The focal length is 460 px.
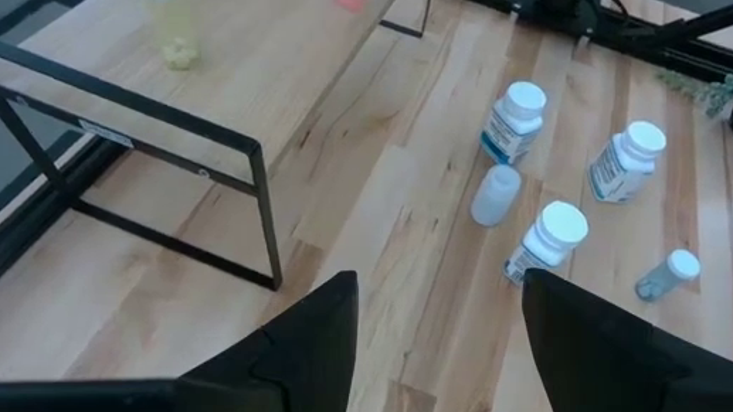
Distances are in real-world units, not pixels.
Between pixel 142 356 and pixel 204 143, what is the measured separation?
183mm

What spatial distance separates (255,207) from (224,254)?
0.180 ft

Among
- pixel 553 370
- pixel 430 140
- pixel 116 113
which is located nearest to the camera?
pixel 553 370

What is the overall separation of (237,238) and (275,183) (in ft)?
0.230

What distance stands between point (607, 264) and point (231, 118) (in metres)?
0.375

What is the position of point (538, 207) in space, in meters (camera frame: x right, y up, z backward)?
(0.182, -0.002, -0.475)

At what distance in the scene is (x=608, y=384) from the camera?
67 mm

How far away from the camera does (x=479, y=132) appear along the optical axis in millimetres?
531

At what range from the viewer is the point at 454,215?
0.460 metres

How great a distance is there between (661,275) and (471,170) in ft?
0.684

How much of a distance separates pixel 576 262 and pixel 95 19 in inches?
18.06

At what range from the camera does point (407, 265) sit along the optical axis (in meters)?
0.424

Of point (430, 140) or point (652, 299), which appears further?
point (430, 140)

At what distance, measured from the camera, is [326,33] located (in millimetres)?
368

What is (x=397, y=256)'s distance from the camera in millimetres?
428

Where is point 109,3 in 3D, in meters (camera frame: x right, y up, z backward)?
(-0.192, 0.153, -0.359)

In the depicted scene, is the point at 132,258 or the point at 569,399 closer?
the point at 569,399

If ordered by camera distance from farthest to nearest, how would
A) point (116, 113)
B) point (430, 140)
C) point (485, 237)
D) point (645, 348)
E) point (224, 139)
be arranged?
point (430, 140)
point (485, 237)
point (116, 113)
point (224, 139)
point (645, 348)

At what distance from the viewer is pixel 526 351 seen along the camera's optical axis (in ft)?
1.267

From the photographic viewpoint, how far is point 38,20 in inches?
74.16

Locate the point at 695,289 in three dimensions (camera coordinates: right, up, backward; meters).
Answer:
(0.331, -0.084, -0.435)

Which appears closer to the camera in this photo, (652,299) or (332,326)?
(332,326)

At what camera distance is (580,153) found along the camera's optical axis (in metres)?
0.527
